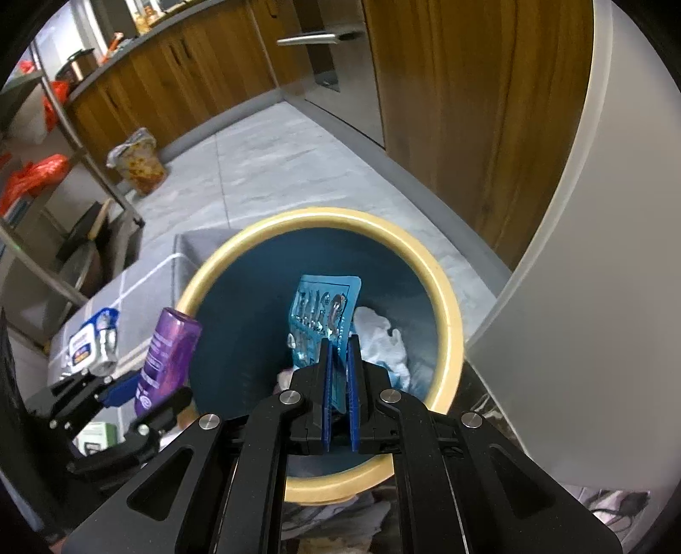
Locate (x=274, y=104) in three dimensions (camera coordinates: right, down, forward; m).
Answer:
(-0.386, -1.016, 1.221)

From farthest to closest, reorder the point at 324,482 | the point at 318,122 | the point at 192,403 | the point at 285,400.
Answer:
1. the point at 318,122
2. the point at 192,403
3. the point at 324,482
4. the point at 285,400

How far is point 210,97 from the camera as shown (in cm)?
101.2

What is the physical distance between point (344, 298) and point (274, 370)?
27.9 centimetres

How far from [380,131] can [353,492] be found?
620 mm

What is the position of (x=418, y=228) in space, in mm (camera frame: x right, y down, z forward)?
(171, -119, 560)

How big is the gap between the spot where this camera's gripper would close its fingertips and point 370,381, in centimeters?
4.3

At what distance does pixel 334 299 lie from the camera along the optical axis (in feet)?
0.469

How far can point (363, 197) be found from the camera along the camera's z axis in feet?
2.108

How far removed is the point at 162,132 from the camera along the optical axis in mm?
1006

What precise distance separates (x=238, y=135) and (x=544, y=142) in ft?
4.192

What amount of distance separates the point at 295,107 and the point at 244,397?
1.300m

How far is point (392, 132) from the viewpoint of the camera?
0.478 m

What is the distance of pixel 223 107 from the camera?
3.578ft

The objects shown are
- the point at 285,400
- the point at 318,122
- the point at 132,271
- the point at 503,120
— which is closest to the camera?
the point at 285,400

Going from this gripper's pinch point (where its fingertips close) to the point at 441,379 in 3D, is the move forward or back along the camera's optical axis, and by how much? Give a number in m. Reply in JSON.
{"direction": "forward", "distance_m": 0.025}

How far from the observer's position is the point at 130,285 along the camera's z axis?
0.319 m

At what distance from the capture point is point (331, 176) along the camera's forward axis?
0.715 m

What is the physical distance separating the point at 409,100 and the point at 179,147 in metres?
1.364

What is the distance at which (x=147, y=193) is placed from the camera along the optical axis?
996 mm

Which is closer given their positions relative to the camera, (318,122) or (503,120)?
(503,120)

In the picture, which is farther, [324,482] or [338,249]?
[338,249]

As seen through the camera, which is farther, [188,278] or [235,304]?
[188,278]

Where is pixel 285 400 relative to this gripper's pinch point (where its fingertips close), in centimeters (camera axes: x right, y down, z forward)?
(-1.8, 0.0, -5.6)

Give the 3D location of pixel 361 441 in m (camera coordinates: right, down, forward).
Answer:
(0.006, 0.045, 0.064)

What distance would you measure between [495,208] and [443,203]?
15.0 centimetres

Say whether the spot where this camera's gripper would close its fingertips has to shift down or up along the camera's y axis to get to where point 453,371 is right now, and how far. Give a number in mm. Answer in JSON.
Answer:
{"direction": "down", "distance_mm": 23}
